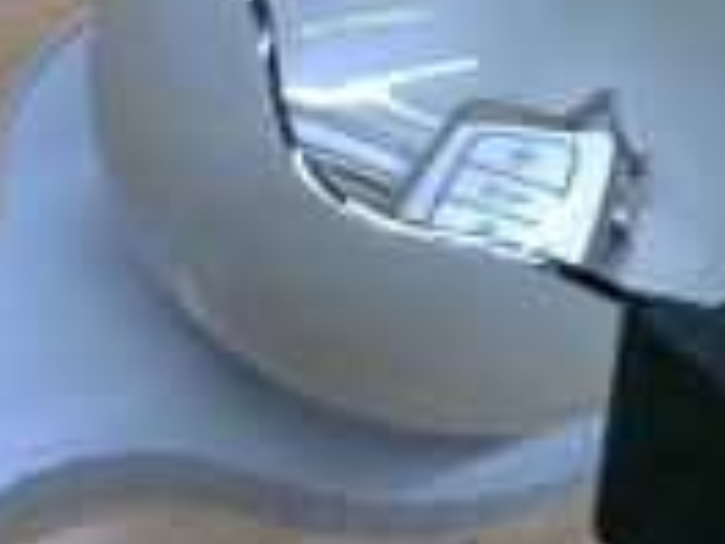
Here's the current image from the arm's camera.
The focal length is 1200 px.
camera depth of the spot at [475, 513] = 24.1 cm.
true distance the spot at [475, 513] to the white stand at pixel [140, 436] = 6.8 cm.
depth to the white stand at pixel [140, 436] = 22.6 cm.
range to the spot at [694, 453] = 9.3 cm.
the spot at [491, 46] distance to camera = 26.6 cm.
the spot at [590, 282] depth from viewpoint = 17.8 cm.
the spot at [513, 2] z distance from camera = 26.6 cm.
